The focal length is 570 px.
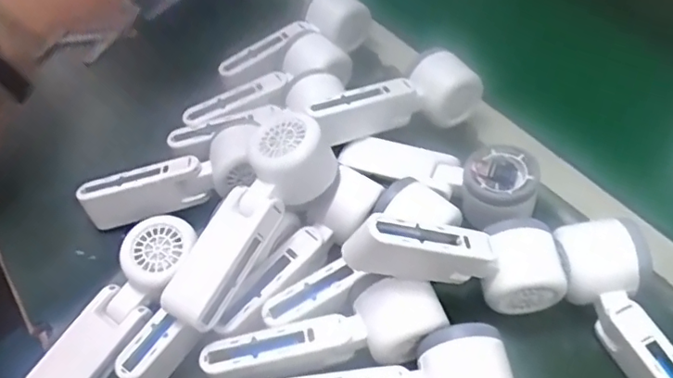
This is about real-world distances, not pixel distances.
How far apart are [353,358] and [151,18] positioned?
0.467m

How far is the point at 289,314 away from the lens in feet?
1.310

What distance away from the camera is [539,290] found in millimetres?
403

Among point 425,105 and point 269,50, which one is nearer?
point 425,105

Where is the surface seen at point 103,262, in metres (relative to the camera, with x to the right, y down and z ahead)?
(-0.196, 0.062, 0.482)

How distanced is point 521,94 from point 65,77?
608 millimetres

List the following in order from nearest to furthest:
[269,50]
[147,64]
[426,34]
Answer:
1. [269,50]
2. [147,64]
3. [426,34]

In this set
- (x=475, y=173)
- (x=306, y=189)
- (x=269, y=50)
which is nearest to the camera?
(x=306, y=189)

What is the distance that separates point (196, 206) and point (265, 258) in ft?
0.327

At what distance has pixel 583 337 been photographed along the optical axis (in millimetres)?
414

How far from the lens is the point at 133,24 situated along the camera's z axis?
65.0cm

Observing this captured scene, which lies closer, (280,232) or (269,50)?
(280,232)

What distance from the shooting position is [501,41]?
0.814m

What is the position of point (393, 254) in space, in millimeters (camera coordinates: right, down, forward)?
(36, 42, 365)

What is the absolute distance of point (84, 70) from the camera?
0.590 m

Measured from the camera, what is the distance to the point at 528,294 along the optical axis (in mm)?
404

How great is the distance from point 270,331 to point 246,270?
0.045m

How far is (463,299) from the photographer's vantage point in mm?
425

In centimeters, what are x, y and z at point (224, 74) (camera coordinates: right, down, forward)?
(-10.6, -10.8, 54.3)

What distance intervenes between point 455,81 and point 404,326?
22.6 centimetres

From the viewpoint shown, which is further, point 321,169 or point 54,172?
point 54,172

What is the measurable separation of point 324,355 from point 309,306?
0.035 meters

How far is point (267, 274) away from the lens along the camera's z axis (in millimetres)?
425
